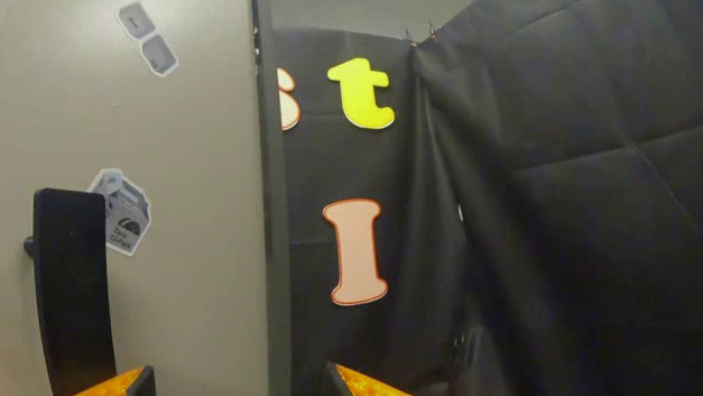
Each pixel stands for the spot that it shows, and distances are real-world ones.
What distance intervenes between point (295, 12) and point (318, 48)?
0.602 feet

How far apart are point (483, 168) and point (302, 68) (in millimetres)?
606

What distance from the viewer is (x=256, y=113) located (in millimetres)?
334

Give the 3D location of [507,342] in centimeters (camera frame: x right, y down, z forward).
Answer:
(44.5, 40.6, 82.0)

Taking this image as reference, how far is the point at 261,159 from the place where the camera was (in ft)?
1.09

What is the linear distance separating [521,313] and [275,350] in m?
0.70

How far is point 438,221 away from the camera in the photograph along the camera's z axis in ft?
3.35

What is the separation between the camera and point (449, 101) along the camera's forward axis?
100.6 cm

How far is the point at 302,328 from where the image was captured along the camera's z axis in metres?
0.87

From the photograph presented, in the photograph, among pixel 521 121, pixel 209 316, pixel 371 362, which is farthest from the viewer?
pixel 371 362

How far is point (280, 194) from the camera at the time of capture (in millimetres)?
330

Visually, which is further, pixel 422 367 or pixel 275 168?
pixel 422 367

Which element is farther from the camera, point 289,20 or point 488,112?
point 289,20

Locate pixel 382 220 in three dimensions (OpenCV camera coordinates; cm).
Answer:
(9.0, 6.9, 100.3)

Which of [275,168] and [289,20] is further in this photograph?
[289,20]

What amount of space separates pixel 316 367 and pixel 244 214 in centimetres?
74.4

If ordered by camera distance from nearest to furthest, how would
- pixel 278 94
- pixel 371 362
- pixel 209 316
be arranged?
pixel 209 316
pixel 278 94
pixel 371 362

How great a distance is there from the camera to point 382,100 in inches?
42.48

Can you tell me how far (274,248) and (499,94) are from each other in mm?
758

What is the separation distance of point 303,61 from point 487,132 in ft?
1.91

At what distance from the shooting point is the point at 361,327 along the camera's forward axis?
3.053 feet

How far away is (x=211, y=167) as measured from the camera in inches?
11.79

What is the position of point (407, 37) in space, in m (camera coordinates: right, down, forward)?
(0.241, -0.638, 1.161)
